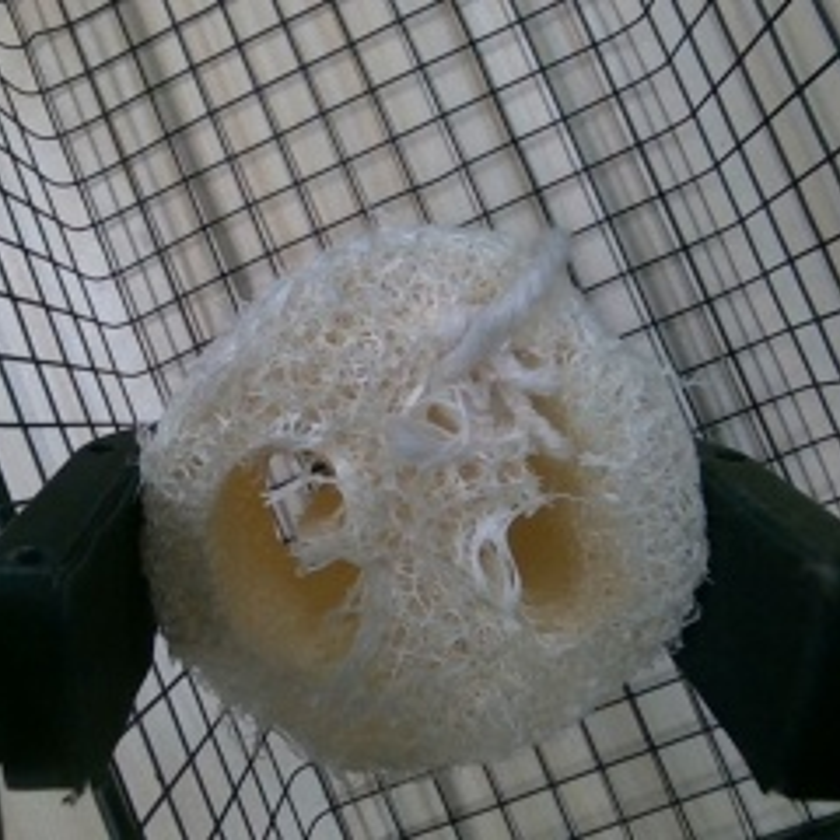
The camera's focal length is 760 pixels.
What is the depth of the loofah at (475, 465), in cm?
7.4
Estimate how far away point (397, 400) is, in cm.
6.7
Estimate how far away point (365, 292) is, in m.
0.07
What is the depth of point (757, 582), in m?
0.07
